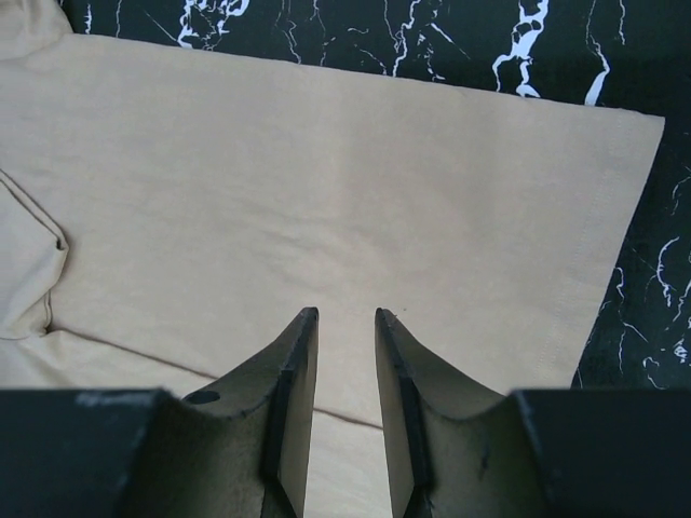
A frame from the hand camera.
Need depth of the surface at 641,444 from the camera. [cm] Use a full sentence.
The surface at 641,444 appears at a camera distance of 3.2 cm.

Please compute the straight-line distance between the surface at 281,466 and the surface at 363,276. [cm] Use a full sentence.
The vector from the surface at 281,466 to the surface at 363,276 has a length of 21.7 cm.

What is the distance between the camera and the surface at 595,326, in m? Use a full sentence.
Along the camera's viewing axis, the surface at 595,326 is 0.256 m out.

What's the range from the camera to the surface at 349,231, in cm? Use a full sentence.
The camera is separated from the surface at 349,231 by 28.4 cm.

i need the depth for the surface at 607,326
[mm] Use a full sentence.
From where the picture was taken, the surface at 607,326 is about 255 mm away.

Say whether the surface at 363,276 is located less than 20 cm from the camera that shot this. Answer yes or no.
no

